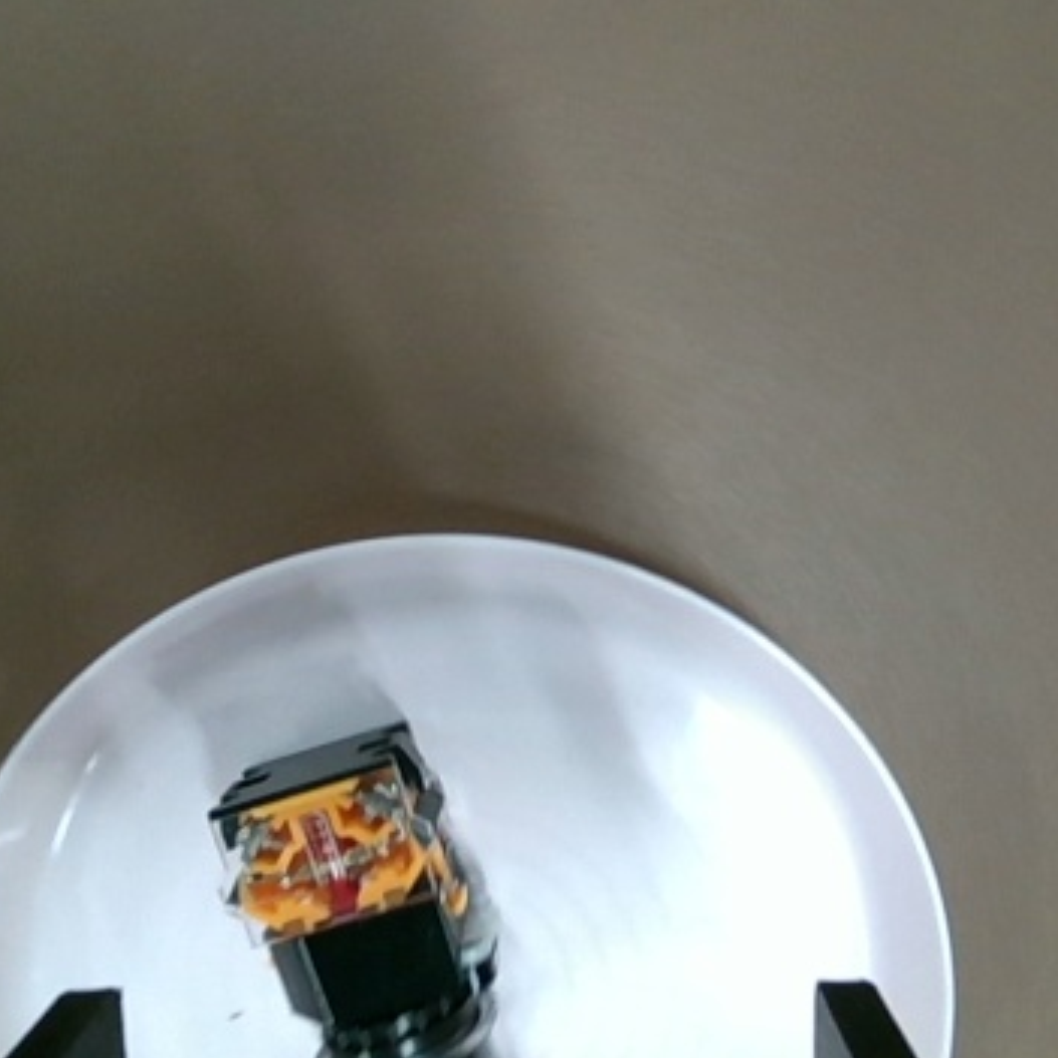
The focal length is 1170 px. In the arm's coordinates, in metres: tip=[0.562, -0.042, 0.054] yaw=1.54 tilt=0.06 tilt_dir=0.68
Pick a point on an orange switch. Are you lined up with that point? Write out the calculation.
Orange switch: at (357, 923)
Where the gripper would land: (473, 859)
Error right in the image ≈ -0.020 m
Error up in the image ≈ -0.003 m
Image right, in the arm's axes = (cos(yaw), sin(yaw)) = (cos(1.54), sin(1.54)) = (0.031, 1.000)
Image up, in the arm's axes = (-sin(yaw), cos(yaw)) = (-1.000, 0.031)
Move = error right × image right + error up × image up = -0.020 × (0.031, 1.000) + (-0.003) × (-1.000, 0.031) = (0.002, -0.020) m
New position = tip + move = (0.562, -0.042) + (0.002, -0.020) = (0.564, -0.062) m
Distance to move = √(0.002² + (-0.020)²) = 0.02010 m
Lined up (within 0.02 m)? 0.02010 ≥ 0.02, so no
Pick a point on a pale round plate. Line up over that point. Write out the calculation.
Pale round plate: at (721, 758)
Where the gripper would land: (473, 859)
Error right in the image ≈ 0.045 m
Error up in the image ≈ 0.017 m
Image right, in the arm's axes = (cos(yaw), sin(yaw)) = (cos(1.54), sin(1.54)) = (0.031, 1.000)
Image up, in the arm's axes = (-sin(yaw), cos(yaw)) = (-1.000, 0.031)
Move = error right × image right + error up × image up = 0.045 × (0.031, 1.000) + 0.017 × (-1.000, 0.031) = (-0.016, 0.046) m
New position = tip + move = (0.562, -0.042) + (-0.016, 0.046) = (0.546, 0.004) m
Distance to move = √((-0.016)² + 0.046²) = 0.049 m
Lined up before the move (within 0.02 m)? 0.049 ≥ 0.02, so no
